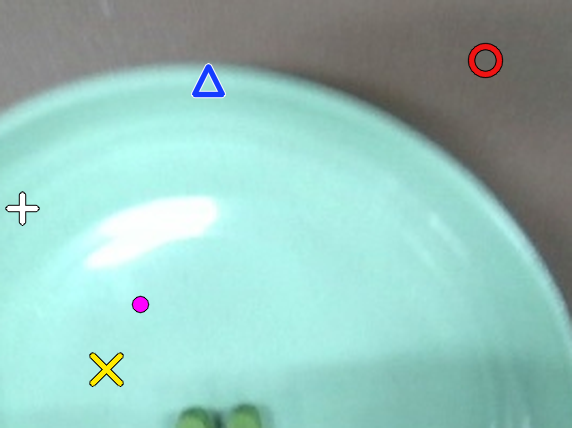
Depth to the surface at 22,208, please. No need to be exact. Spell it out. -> Twenty-two centimetres.
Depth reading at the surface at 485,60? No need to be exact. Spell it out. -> Twenty-two centimetres.
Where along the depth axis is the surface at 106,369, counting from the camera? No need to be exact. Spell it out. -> Twenty-three centimetres.
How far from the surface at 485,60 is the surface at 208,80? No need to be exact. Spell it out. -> Seven centimetres.
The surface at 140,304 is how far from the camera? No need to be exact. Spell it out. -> Twenty-three centimetres.
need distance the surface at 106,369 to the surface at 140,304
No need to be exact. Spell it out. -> Two centimetres.
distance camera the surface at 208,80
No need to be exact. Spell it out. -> Twenty centimetres.
